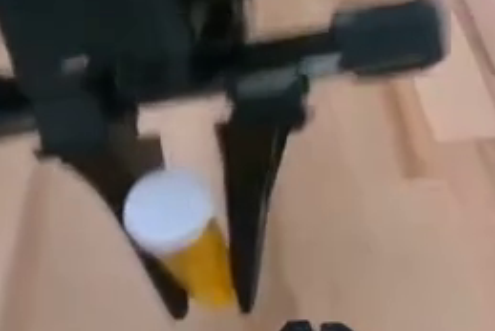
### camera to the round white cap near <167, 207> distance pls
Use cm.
It's about 20.8 centimetres away.

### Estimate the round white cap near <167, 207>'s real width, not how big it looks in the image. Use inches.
About 1.2 inches.

